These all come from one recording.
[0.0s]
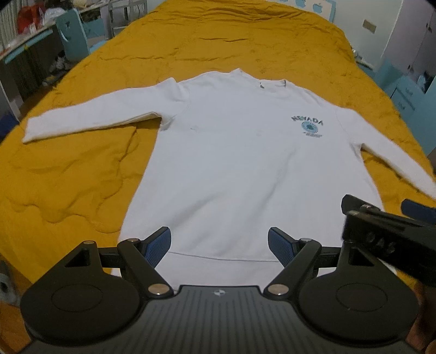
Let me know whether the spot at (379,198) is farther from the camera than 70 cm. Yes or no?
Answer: No
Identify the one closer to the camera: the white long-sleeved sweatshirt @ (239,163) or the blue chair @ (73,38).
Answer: The white long-sleeved sweatshirt
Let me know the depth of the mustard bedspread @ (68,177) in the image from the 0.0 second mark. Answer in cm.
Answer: 31.1 cm
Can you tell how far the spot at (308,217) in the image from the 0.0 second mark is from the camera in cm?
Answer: 31.3 cm
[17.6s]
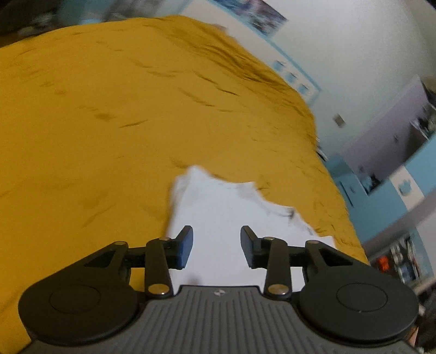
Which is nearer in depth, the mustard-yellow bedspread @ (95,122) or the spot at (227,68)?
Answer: The mustard-yellow bedspread @ (95,122)
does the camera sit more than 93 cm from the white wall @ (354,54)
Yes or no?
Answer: Yes
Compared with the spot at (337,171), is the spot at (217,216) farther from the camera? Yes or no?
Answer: No
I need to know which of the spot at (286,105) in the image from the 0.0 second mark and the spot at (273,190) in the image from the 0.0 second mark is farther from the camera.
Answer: The spot at (286,105) in the image from the 0.0 second mark
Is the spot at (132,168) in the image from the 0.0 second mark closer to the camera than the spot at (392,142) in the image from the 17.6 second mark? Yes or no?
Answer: Yes
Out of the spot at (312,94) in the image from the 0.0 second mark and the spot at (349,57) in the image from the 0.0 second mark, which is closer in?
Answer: The spot at (312,94) in the image from the 0.0 second mark
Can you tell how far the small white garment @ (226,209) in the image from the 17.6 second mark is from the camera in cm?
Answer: 35.0 cm
